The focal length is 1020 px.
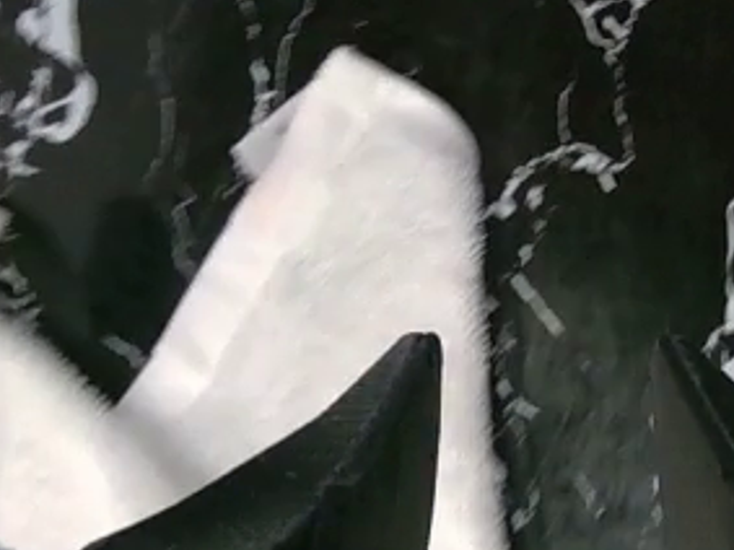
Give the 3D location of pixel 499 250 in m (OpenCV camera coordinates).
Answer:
(0.032, -0.006, 0.241)

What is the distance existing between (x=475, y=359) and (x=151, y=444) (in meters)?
0.097

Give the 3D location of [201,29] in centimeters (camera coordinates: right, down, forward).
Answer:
(-4.1, -6.2, 26.4)

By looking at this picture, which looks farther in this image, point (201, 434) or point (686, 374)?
point (201, 434)

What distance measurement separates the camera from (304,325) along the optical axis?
10.07 inches

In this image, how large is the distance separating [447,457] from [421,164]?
0.223 ft

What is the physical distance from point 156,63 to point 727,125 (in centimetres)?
14.5

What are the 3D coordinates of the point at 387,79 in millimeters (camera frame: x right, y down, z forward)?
(5, -45, 234)

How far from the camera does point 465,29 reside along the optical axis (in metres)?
0.235

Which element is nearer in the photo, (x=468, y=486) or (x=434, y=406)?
(x=434, y=406)

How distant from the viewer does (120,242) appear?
0.284m

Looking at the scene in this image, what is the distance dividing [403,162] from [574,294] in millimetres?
50

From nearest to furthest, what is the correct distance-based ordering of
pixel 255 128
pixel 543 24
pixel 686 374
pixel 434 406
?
pixel 686 374, pixel 434 406, pixel 543 24, pixel 255 128

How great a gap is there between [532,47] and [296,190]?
64 mm

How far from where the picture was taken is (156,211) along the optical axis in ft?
0.912

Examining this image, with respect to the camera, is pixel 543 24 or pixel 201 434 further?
pixel 201 434

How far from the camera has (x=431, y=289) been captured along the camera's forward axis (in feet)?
0.781

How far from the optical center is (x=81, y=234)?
289mm

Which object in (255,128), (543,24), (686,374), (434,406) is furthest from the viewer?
(255,128)

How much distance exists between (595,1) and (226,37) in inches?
3.70

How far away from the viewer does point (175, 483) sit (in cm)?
27.7

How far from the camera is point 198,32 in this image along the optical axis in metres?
0.264

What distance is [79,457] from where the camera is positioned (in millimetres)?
294
